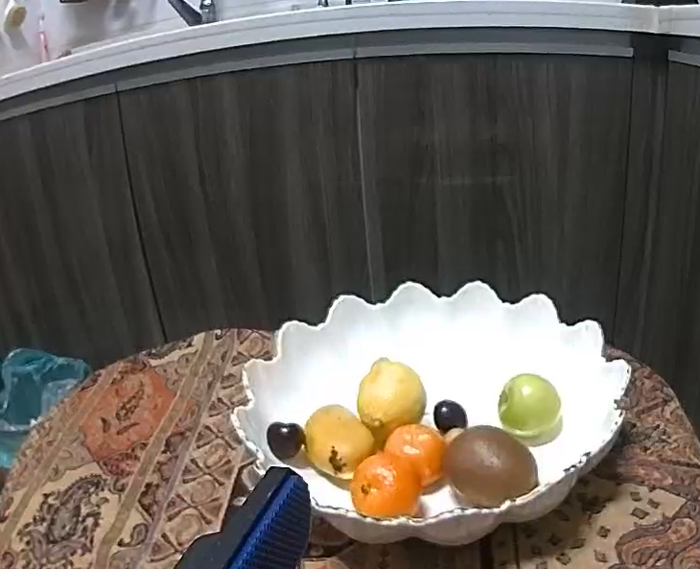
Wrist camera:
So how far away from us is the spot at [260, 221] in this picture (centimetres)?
93.4 cm.
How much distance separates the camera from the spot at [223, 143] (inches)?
35.1 in.
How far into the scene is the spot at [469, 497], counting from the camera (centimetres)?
35.3 cm.
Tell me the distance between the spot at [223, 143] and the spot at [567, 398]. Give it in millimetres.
665 mm.
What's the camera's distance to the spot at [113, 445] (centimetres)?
48.4 cm.
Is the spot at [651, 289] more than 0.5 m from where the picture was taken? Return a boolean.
True
